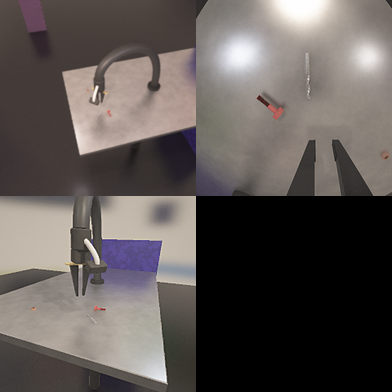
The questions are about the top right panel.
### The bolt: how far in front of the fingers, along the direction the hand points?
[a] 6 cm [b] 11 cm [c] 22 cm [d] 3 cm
a

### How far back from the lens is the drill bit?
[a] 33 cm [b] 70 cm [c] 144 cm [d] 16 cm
d

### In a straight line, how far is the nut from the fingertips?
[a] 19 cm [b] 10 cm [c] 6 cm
a

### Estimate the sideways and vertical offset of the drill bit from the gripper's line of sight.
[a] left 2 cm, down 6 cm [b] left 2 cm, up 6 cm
b

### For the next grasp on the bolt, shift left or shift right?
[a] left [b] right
a

